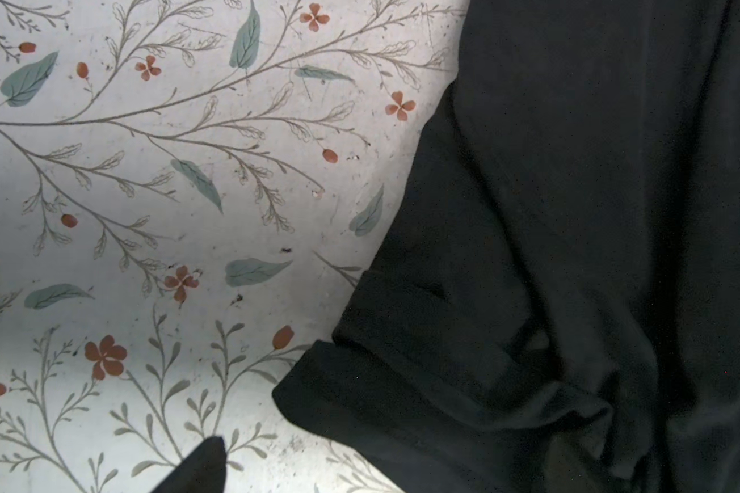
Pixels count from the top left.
What is the depth value of the black cloth at pixel (624,281)?

16.8 centimetres

The black cloth at pixel (624,281): left or right of the hand?

Right

